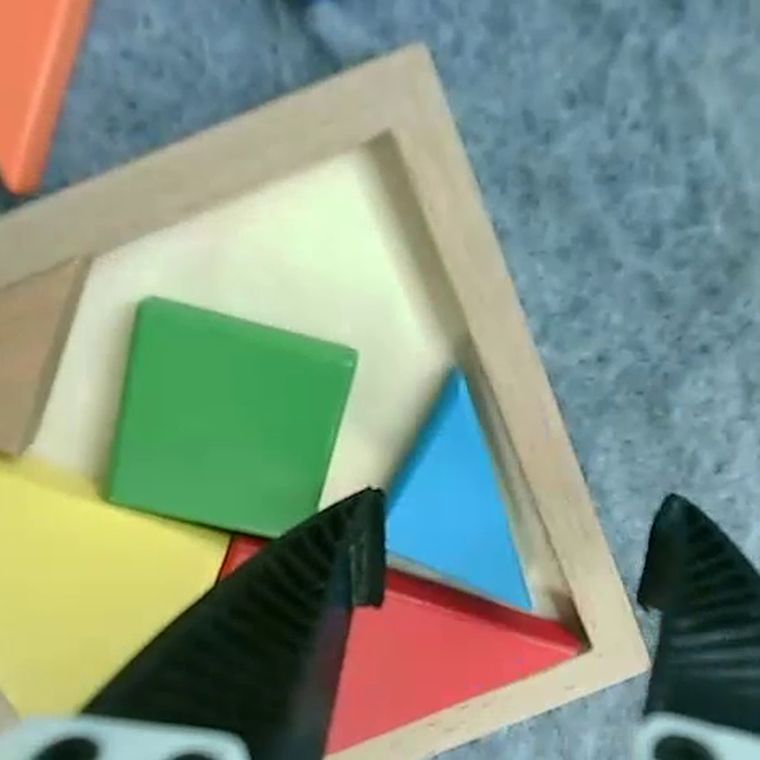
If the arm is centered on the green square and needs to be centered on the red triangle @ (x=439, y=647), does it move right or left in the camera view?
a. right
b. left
a
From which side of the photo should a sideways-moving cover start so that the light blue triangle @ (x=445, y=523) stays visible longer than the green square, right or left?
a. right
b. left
b
